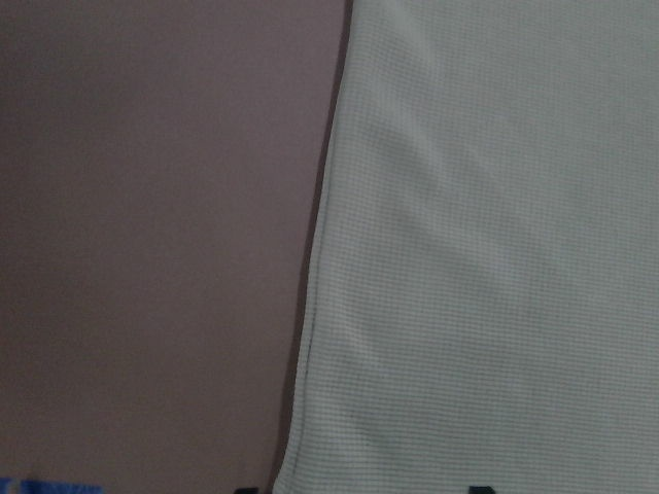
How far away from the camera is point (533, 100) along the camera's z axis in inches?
8.03

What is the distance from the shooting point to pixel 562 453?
18.8 centimetres

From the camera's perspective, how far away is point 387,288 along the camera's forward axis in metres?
0.183

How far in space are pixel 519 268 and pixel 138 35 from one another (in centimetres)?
17.3

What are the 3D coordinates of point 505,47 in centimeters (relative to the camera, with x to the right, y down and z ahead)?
(7.5, -8.6, 20.4)

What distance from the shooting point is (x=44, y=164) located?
6.69 inches

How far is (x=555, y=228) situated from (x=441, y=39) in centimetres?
9.2

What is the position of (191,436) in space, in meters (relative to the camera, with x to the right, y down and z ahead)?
(-0.048, 0.065, 0.167)

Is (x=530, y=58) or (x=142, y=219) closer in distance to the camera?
(x=142, y=219)

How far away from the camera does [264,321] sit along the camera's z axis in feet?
0.576

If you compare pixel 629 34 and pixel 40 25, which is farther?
pixel 629 34

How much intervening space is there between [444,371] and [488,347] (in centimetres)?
2.0

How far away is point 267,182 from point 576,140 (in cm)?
13.4

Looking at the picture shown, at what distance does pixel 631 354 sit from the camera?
0.199 meters

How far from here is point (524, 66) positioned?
8.07 inches

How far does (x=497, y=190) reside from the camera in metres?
0.197

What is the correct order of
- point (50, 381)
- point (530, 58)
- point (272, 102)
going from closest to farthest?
point (50, 381) < point (272, 102) < point (530, 58)

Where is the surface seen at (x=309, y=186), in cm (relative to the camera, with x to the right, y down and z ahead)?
(-0.8, -2.4, 18.4)

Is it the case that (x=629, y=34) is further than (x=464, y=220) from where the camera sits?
Yes

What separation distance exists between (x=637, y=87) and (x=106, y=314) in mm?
241

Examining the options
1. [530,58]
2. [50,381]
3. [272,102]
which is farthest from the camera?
[530,58]

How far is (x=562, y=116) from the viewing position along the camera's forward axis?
20.6 centimetres
